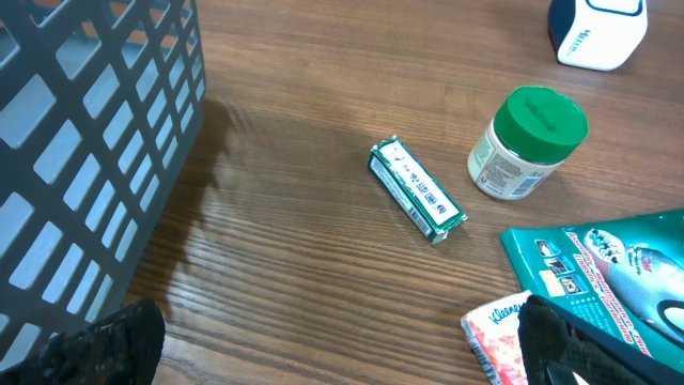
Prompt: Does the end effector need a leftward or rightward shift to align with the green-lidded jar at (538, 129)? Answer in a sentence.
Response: In the photo, the green-lidded jar at (538, 129) is found to the right of the gripper.

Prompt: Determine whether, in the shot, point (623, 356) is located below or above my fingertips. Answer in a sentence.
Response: Point (623, 356) appears below the fingertips in the shot.

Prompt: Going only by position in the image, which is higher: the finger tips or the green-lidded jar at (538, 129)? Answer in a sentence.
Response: The green-lidded jar at (538, 129) is higher in the image.

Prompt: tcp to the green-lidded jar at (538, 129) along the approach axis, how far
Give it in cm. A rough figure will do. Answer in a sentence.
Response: The green-lidded jar at (538, 129) lies ahead of the gripper tips, along the gripper axis, by 19 cm.

